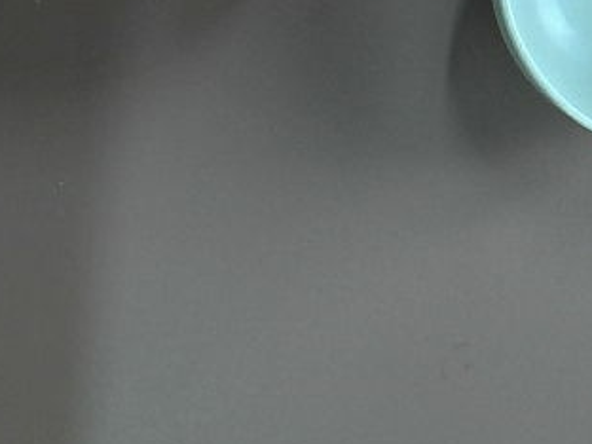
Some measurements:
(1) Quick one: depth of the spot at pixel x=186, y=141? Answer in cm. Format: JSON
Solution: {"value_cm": 35}
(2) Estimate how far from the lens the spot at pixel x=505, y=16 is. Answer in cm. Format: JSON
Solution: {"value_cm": 29}
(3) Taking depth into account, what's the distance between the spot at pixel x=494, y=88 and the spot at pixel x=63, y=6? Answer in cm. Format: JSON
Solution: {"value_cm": 17}
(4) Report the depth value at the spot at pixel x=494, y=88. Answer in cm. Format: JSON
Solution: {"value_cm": 36}
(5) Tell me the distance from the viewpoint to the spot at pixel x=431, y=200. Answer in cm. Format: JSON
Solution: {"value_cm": 36}
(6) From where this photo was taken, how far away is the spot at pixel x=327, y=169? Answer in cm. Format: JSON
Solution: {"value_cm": 35}
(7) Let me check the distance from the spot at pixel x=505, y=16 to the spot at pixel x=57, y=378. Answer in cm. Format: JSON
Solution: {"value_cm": 22}
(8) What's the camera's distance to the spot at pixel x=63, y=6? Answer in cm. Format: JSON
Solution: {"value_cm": 33}
